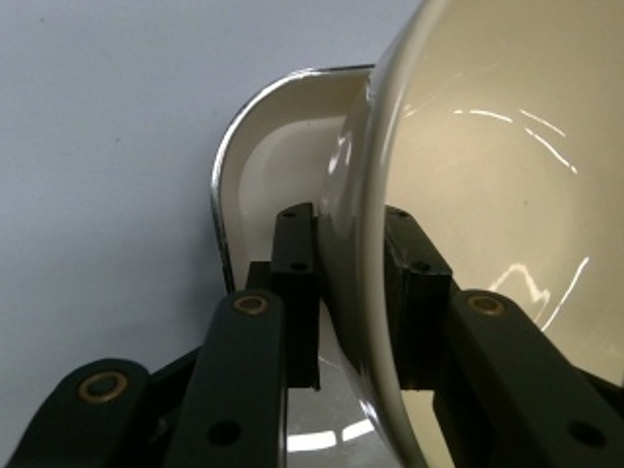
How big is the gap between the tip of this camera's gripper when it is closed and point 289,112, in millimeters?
36

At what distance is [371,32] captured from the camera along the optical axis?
0.407ft

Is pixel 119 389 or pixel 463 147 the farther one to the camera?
pixel 463 147

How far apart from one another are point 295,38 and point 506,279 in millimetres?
88

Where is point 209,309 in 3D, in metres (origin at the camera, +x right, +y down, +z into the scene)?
(-0.028, 0.020, 0.114)

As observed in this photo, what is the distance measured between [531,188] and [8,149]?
130mm

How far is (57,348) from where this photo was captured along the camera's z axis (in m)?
0.10

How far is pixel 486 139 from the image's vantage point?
106 mm

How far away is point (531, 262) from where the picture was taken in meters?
0.12

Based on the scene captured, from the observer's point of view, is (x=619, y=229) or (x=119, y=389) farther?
(x=619, y=229)

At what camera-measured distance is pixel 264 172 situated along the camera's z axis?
0.12 m

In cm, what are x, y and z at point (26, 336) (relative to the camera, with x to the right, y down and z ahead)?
(-7.0, 2.5, 10.0)

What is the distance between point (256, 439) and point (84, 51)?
101mm

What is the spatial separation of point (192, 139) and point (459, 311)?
0.08 m

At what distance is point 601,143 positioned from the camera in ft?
0.34

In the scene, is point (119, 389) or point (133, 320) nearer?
point (119, 389)

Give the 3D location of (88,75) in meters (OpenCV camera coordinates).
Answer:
(-0.055, -0.039, 0.102)

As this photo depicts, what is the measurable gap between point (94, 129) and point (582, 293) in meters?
0.14

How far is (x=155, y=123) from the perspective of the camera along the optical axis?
10.7cm

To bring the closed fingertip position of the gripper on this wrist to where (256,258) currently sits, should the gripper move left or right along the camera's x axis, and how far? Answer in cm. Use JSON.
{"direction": "left", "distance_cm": 2.1}

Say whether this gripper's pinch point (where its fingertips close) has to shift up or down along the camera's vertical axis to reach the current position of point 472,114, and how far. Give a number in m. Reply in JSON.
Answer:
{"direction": "up", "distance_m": 0.031}

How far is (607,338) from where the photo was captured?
0.372 feet

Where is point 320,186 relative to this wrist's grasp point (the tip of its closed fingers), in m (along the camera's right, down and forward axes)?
(-0.004, -0.016, 0.008)

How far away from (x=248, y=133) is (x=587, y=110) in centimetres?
8.1

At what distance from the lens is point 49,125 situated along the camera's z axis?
100 millimetres
